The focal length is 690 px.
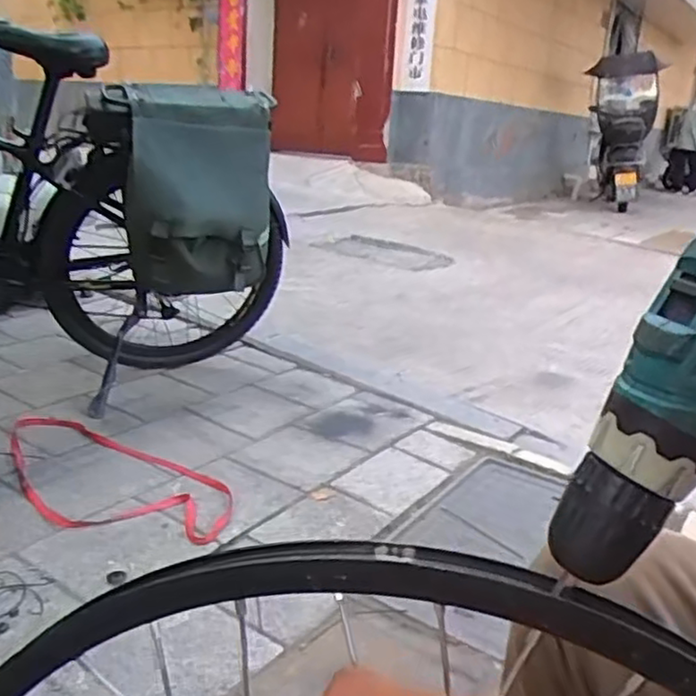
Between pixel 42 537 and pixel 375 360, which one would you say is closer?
pixel 42 537

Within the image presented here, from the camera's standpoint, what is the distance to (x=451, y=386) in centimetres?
206.1

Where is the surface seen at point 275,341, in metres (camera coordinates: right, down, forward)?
(-0.227, -0.021, 2.183)

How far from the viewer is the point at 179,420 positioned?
5.445ft

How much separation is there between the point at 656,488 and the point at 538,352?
7.656ft

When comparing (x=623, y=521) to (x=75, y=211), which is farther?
(x=75, y=211)

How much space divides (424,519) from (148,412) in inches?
28.29

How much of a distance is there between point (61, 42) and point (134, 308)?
77.0 centimetres

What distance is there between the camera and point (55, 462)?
54.30 inches

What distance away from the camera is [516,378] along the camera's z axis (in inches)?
87.94

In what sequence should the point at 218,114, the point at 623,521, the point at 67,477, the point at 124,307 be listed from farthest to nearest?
the point at 124,307
the point at 218,114
the point at 67,477
the point at 623,521

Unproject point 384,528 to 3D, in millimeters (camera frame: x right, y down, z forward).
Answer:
(71, 353, 1355)

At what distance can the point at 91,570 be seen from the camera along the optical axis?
3.634 ft

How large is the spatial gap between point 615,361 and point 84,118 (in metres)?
1.99

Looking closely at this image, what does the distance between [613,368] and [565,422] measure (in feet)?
2.20

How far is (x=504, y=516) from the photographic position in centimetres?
145.2

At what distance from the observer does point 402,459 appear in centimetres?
159.1

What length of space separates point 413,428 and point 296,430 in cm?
30.3

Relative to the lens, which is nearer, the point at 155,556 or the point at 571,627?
the point at 571,627

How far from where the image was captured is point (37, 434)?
1.48 meters

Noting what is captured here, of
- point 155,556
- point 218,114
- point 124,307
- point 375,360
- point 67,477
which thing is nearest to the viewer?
point 155,556

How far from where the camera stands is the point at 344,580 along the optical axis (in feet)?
1.02

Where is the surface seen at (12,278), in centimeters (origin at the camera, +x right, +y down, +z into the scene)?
(-77.4, -16.0, 159.7)
